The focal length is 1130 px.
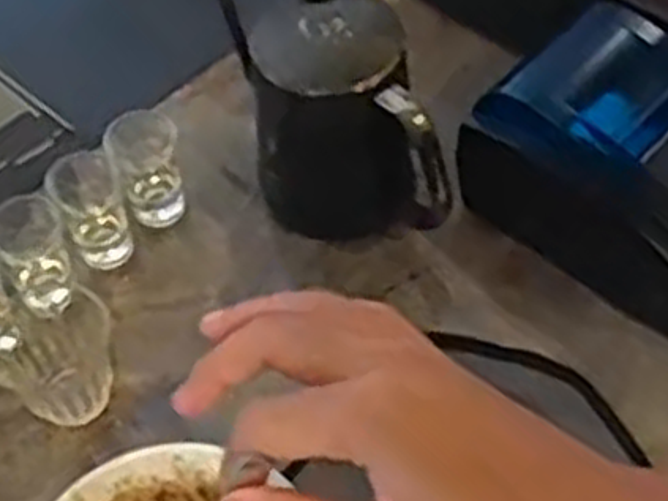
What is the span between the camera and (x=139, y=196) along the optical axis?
0.733 meters

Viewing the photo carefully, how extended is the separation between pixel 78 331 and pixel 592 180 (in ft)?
1.018

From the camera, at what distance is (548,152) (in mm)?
639

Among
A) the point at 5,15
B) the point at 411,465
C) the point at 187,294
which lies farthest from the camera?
the point at 5,15

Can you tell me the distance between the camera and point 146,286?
0.719 metres

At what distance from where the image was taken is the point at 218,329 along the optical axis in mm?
429

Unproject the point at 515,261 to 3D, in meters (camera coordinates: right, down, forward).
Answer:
(0.112, 0.007, 0.698)

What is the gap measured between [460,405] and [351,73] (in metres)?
0.322

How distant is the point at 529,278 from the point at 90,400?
27.2cm

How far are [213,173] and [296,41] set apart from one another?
0.523 ft

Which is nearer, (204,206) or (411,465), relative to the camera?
(411,465)

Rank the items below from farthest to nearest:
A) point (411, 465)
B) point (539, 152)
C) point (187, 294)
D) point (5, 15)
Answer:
1. point (5, 15)
2. point (187, 294)
3. point (539, 152)
4. point (411, 465)

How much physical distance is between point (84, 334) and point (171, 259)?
0.287 feet

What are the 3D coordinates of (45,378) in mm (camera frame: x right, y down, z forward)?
(-167, 74, 654)

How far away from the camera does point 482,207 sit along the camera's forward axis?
723 mm

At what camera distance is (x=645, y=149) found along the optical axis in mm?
669

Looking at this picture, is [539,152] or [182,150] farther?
[182,150]

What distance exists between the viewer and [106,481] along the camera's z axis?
0.436 m

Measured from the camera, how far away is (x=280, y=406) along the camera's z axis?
1.196 ft

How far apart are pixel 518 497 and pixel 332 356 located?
76 mm

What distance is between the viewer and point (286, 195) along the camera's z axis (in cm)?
72.7

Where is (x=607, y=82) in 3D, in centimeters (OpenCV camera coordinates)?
(16.7, -10.2, 68.7)
